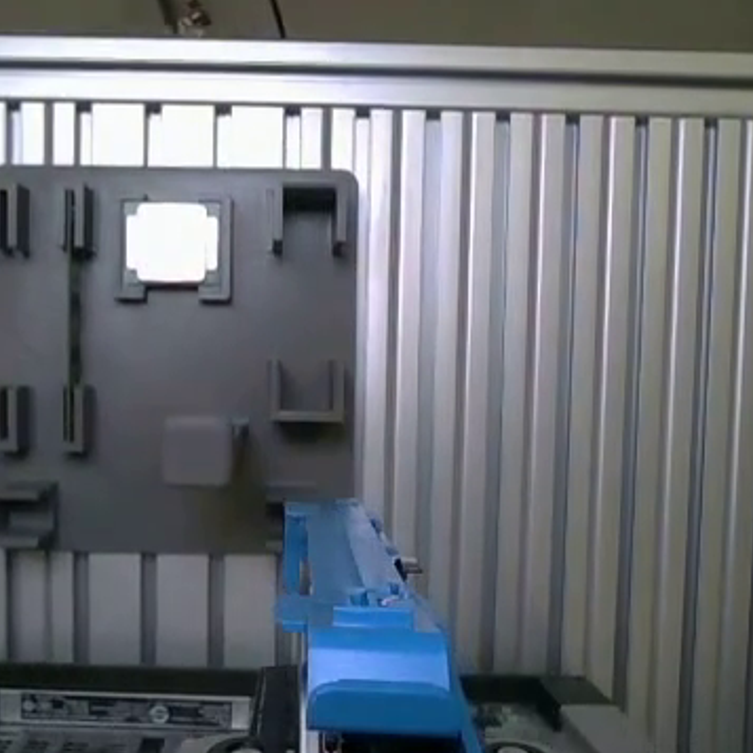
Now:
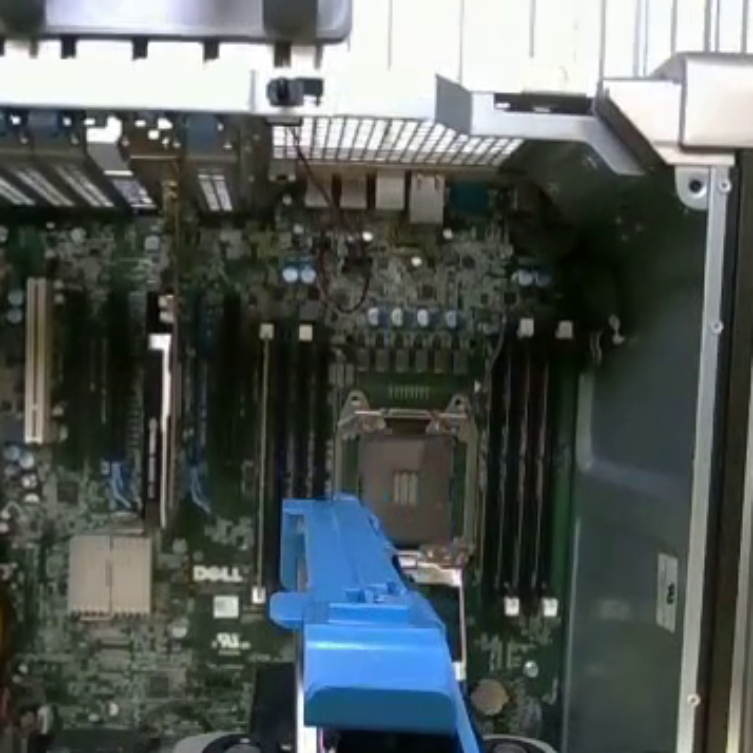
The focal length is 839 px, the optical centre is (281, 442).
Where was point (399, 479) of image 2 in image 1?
out of view
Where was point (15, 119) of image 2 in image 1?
out of view
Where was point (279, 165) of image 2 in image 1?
hidden
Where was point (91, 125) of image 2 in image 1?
out of view
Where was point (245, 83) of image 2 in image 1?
out of view
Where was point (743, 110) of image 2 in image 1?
out of view
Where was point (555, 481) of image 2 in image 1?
out of view
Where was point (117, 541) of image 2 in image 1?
out of view
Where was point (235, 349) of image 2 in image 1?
out of view
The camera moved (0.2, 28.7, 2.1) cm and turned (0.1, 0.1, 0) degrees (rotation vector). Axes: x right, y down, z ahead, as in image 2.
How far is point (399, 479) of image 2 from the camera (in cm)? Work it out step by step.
Match in image 1: out of view, so can't triangulate
Depth ≈ 45.5 cm
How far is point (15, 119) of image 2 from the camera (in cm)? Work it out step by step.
Match in image 1: out of view, so can't triangulate
Depth ≈ 32.5 cm
